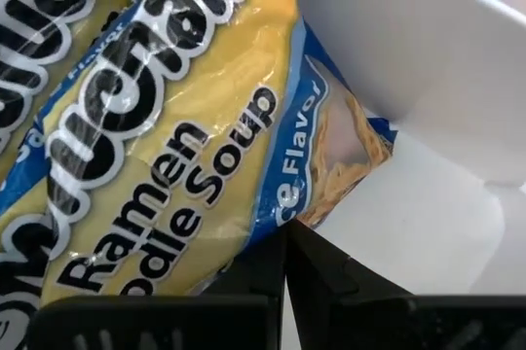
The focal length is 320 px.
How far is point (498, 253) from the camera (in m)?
0.14
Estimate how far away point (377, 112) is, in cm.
16.3
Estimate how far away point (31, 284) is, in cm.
6.9
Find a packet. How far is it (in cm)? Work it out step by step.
Pixel: (194, 122)
Opposite edges: (57, 90), (203, 281)
Apparent size = √((203 - 57)² + (281 - 90)²) = 240 px
True size ≈ 5.5 cm
Depth = focal length · true size / apparent size = 320 · 5.5 / 240 = 7.3 cm
